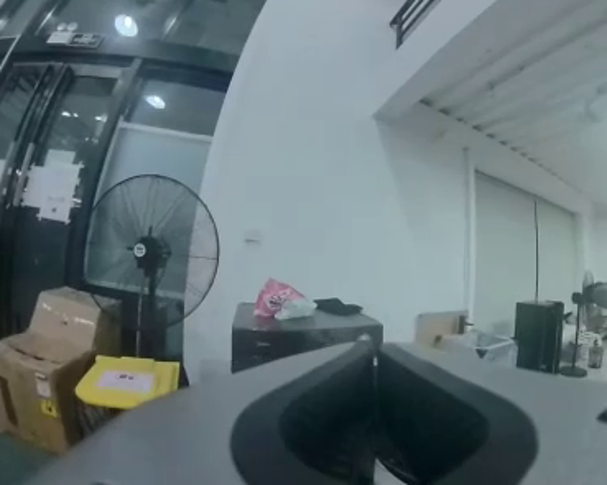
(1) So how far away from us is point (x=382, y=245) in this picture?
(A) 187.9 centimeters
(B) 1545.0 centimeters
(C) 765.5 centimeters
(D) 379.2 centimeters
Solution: A
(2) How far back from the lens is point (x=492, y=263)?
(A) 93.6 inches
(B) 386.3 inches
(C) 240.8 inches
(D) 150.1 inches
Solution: A
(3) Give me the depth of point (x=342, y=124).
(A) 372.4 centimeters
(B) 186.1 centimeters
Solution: B
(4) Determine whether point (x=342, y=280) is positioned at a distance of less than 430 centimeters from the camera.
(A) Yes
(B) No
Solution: A
